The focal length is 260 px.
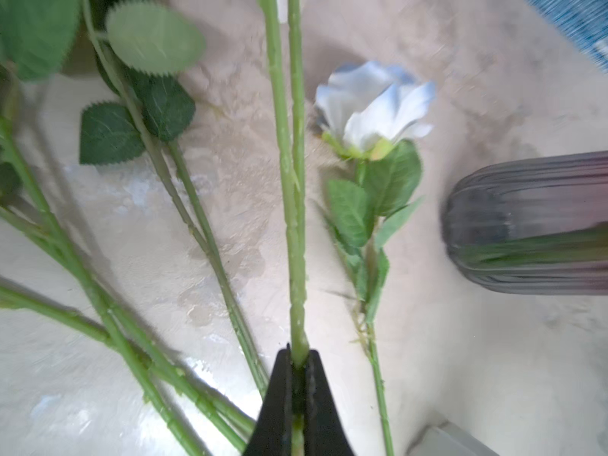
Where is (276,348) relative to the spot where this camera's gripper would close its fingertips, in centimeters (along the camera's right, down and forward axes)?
(-1.7, 2.8, 7.9)

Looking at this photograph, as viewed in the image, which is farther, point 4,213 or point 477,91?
point 477,91

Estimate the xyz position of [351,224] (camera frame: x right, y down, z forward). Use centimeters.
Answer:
(3.3, -0.2, 18.0)

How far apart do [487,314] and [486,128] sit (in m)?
0.18

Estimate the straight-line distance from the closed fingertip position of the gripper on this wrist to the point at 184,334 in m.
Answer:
0.09

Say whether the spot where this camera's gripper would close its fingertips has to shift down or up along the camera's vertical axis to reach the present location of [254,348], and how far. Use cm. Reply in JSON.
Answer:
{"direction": "down", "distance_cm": 2.4}

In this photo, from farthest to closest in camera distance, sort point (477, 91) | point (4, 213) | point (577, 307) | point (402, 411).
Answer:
point (577, 307) > point (477, 91) > point (402, 411) > point (4, 213)

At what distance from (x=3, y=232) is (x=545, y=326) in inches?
17.73

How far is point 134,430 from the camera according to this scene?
0.473 feet

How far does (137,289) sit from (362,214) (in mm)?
148

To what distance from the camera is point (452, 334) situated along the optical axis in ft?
0.76

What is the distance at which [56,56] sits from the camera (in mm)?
111

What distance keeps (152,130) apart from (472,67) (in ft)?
1.02

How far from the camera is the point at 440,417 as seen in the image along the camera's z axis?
220 millimetres

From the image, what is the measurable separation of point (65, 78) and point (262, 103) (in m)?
0.11

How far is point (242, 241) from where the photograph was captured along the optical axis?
0.17 meters

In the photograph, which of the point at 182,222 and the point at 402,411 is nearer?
the point at 182,222

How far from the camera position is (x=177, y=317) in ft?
0.51

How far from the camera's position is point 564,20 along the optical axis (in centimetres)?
34.8

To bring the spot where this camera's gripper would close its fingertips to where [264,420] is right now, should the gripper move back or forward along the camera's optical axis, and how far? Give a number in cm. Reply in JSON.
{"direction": "back", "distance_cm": 3.3}

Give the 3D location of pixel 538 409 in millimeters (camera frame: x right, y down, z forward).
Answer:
(237, 171, 266)

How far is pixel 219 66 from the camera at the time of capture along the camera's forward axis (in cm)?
17.2

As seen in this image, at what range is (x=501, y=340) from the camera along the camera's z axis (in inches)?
9.96

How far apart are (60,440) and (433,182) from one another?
0.984 ft

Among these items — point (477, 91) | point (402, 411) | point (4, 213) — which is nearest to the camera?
point (4, 213)

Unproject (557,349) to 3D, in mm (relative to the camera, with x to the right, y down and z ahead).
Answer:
(275, 123, 284)

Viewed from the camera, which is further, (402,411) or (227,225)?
(402,411)
